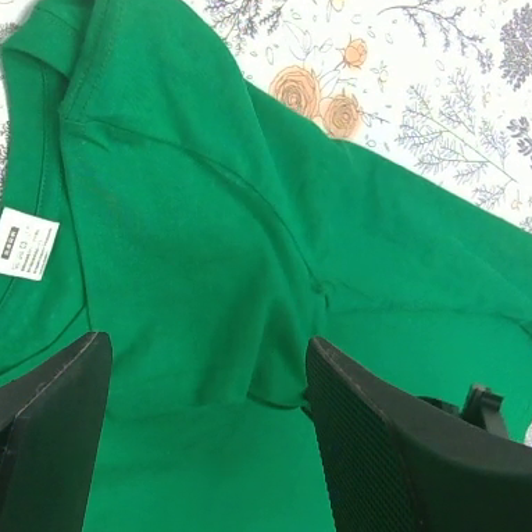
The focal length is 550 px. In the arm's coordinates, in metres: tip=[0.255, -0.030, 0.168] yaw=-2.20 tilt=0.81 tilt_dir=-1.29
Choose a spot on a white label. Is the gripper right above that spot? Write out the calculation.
White label: pixel (22, 240)
Going straight down, the gripper lands at: (47, 252)
Error right in the image: about -0.012 m
Error up in the image: about 0.008 m
Image right, in the arm's axes = (cos(yaw), sin(yaw)) = (cos(-2.20), sin(-2.20)) = (-0.589, -0.808)
Image up, in the arm's axes = (-sin(yaw), cos(yaw)) = (0.808, -0.589)
Move = error right * image right + error up * image up = -0.012 * (-0.589, -0.808) + 0.008 * (0.808, -0.589) = (0.014, 0.005) m
New position = tip + move = (0.255, -0.030) + (0.014, 0.005) = (0.269, -0.025) m
Length of the move = sqrt(0.014^2 + 0.005^2) = 0.015 m
Lined up (within 0.02 m)? 0.015 < 0.02, so yes
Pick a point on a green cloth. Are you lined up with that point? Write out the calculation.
Green cloth: pixel (227, 235)
Going straight down, the gripper lands at: (47, 252)
Error right in the image: about 0.099 m
Error up in the image: about 0.000 m
Image right, in the arm's axes = (cos(yaw), sin(yaw)) = (cos(-2.20), sin(-2.20)) = (-0.589, -0.808)
Image up, in the arm's axes = (-sin(yaw), cos(yaw)) = (0.808, -0.589)
Move = error right * image right + error up * image up = 0.099 * (-0.589, -0.808) + 0.000 * (0.808, -0.589) = (-0.058, -0.080) m
New position = tip + move = (0.255, -0.030) + (-0.058, -0.080) = (0.197, -0.110) m
Length of the move = sqrt((-0.058)^2 + (-0.080)^2) = 0.099 m
Lined up (within 0.02 m)? 0.099 >= 0.02, so no
